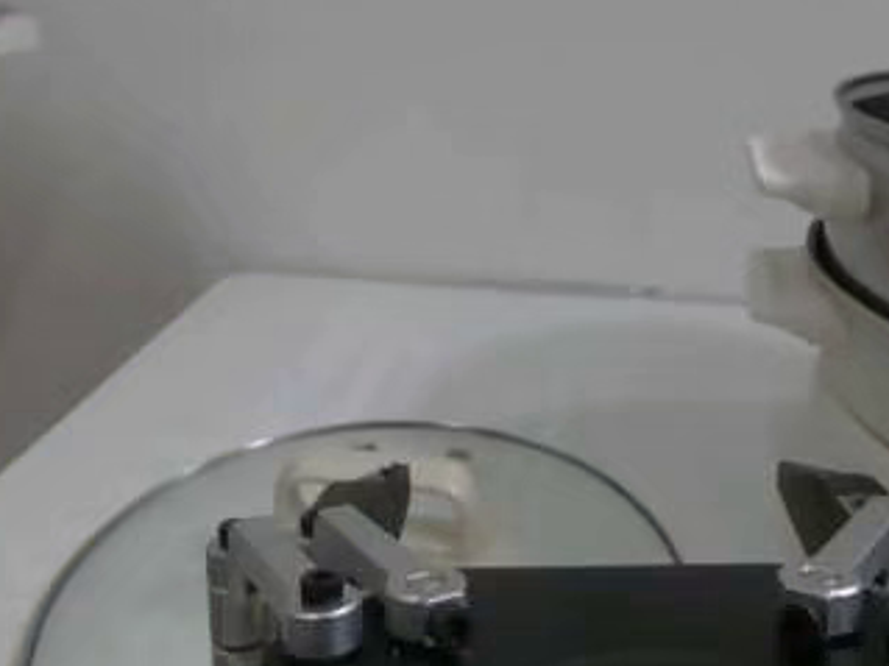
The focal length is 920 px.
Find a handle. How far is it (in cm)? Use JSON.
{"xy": [804, 171], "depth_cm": 38.0}
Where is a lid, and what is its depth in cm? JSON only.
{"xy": [514, 502], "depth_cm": 48.0}
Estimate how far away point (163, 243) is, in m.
0.781
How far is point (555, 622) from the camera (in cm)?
15.6
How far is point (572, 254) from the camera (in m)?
0.754
